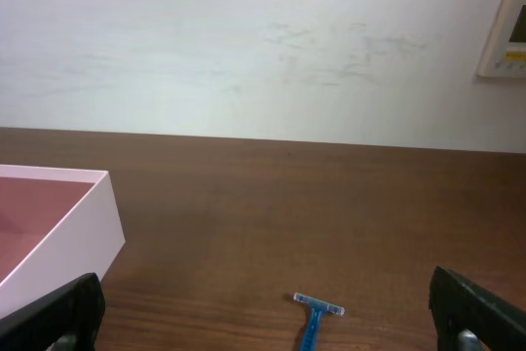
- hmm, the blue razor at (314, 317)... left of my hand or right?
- Right.
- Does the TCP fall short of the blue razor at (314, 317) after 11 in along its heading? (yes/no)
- No.
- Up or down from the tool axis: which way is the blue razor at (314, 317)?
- Down.
